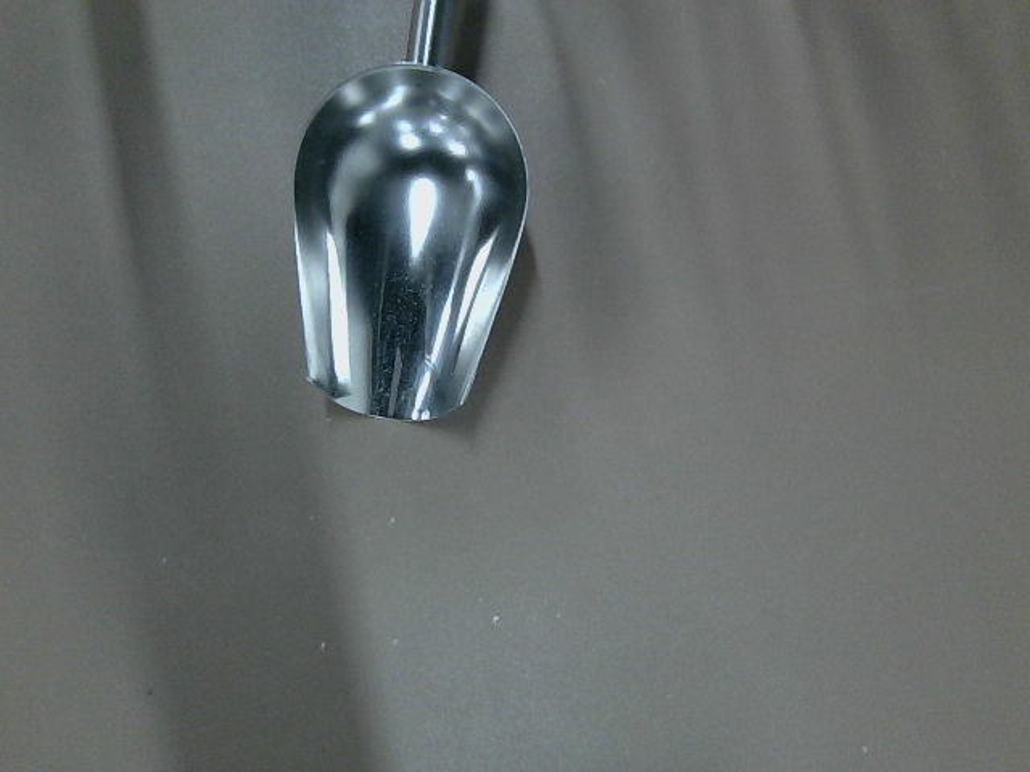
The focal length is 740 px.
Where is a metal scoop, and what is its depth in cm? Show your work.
Pixel: (409, 192)
Edges: (411, 31), (411, 420)
Size in pixels = 420 - 31 = 389 px
Physical size: about 16.1 cm
Depth = focal length * physical size / size in pixels = 740 * 16.1 / 389 = 30.6 cm
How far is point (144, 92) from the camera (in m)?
0.336
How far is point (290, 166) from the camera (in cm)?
33.9
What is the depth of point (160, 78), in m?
0.336
